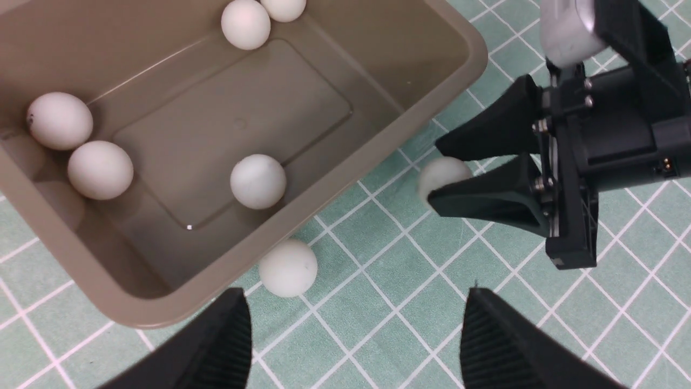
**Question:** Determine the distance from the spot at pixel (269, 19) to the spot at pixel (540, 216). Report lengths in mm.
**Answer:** 298 millimetres

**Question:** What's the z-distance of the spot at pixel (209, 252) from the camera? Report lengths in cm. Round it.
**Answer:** 34 centimetres

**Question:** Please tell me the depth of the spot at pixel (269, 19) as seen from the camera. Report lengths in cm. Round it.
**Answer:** 44 centimetres

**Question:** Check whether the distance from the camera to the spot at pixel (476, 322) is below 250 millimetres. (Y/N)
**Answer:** Y

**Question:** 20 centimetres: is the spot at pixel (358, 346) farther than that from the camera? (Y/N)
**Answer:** Y

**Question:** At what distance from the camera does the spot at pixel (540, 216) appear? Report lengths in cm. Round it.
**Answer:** 27 centimetres

